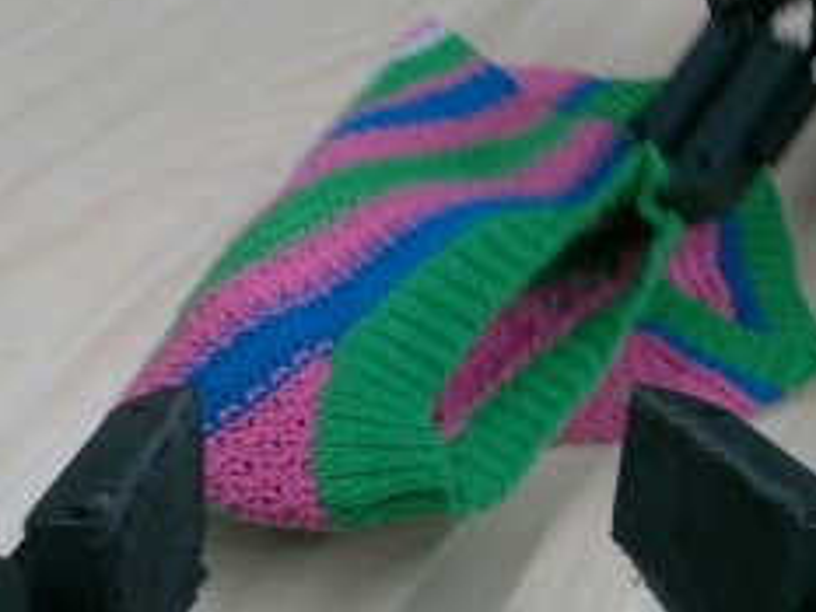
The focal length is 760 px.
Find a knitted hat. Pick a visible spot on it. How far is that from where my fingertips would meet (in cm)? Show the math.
Where the fingertips would meet: at (411, 442), depth ≈ 11.4 cm
Knitted hat: at (415, 312), depth ≈ 16.4 cm
Forward = object depth - fingertip depth = 16.4 - 11.4 = 5.0 cm
Right of the fingertips ≈ 0.5 cm
Down from the fingertips ≈ -2.5 cm
Total distance = √(forward² + right² + down²) = √(5.0² + 0.5² + (-2.5)²) = 5.6 cm
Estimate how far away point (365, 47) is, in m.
0.297
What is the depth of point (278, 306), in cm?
16.2
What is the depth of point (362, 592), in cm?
16.4
